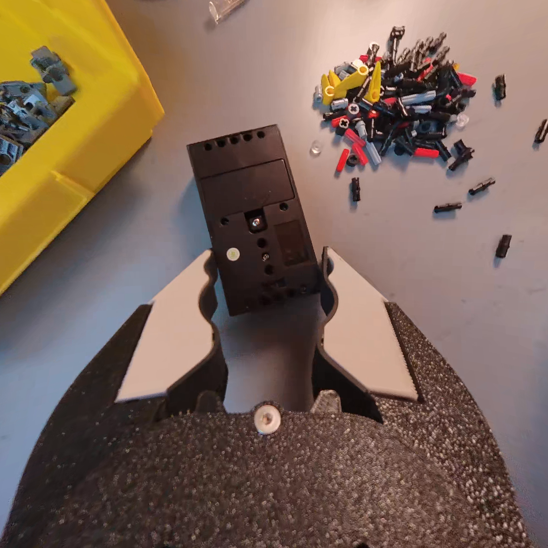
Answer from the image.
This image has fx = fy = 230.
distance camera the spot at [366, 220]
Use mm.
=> 160 mm.
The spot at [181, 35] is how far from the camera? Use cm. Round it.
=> 17 cm.
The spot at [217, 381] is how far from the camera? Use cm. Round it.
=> 7 cm.
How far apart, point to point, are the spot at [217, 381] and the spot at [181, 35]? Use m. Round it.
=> 0.23 m.
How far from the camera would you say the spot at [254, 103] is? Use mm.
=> 165 mm.
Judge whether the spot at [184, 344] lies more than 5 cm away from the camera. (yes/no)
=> Yes.
